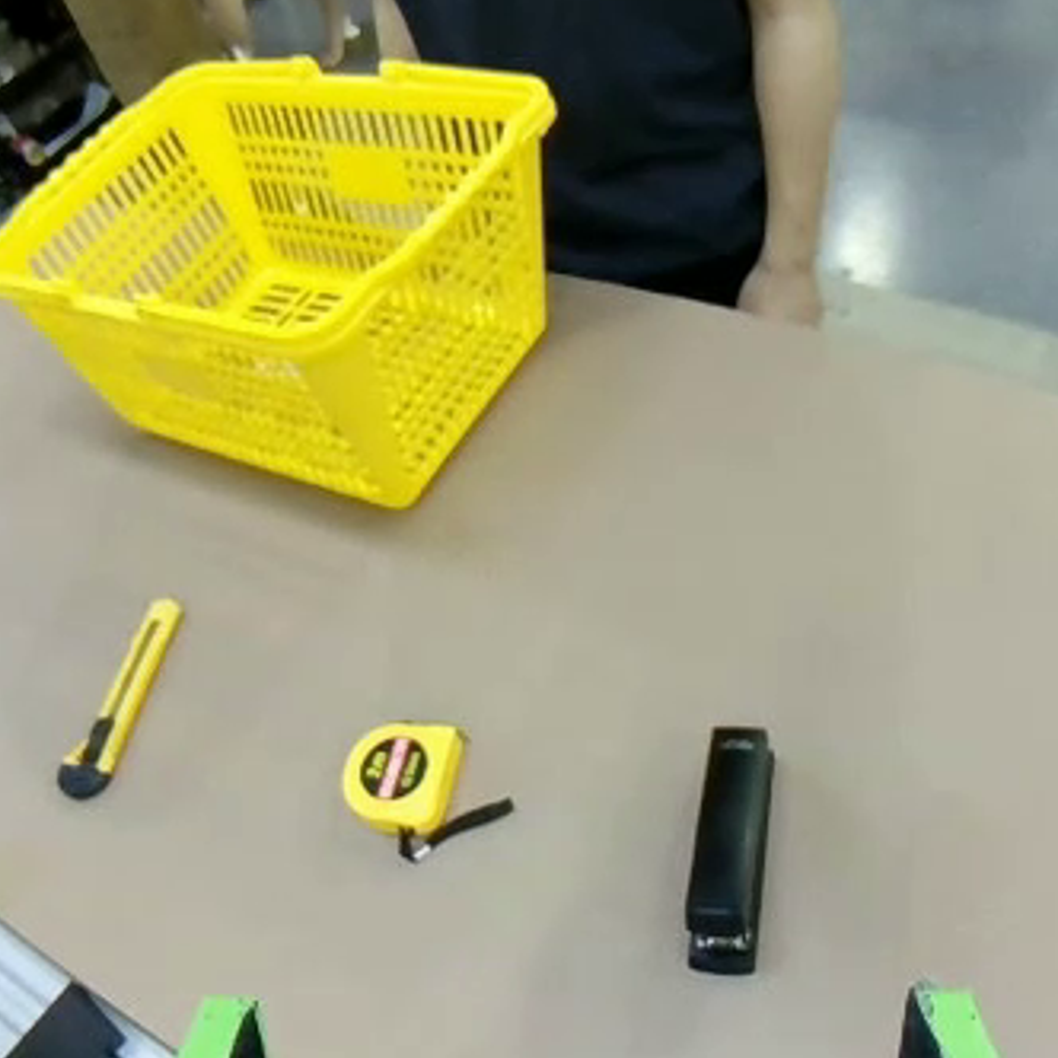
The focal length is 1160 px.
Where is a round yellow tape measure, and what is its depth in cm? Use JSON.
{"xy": [399, 779], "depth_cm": 61.2}
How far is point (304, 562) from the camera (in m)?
0.73
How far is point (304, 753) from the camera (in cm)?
65.4
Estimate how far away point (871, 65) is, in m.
2.54
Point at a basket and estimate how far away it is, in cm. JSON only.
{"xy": [288, 262], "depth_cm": 89.4}
